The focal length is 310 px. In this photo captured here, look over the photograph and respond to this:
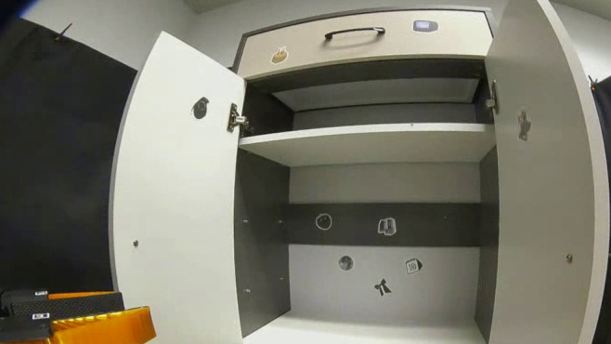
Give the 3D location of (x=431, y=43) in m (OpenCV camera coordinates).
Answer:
(0.212, -0.288, 0.476)

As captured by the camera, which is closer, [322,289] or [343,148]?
[343,148]

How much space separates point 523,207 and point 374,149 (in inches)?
14.67

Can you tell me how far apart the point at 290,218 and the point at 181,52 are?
1.795 ft

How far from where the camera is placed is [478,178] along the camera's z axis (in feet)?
2.077

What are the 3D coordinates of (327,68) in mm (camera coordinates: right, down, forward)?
(32, -237, 564)

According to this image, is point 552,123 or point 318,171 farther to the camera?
point 318,171

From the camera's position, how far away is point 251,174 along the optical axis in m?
0.647

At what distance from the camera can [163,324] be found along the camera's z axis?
33.8cm

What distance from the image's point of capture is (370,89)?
2.208 ft

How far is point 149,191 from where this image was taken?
37.2 cm

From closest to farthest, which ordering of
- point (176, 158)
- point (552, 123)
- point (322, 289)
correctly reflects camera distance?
point (552, 123) → point (176, 158) → point (322, 289)

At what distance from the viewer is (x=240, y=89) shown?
0.605 metres

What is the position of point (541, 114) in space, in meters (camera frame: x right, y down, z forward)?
(0.230, -0.082, 0.228)

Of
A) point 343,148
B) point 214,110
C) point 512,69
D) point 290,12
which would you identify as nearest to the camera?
point 512,69

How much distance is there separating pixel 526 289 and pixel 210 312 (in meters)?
0.473

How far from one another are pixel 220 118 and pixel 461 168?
0.558m

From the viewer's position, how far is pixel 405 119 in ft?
2.422

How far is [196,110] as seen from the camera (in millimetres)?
476

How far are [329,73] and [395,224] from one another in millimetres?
425

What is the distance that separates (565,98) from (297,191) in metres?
0.685

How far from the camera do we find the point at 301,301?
0.727 meters

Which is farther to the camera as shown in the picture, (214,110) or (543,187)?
(214,110)
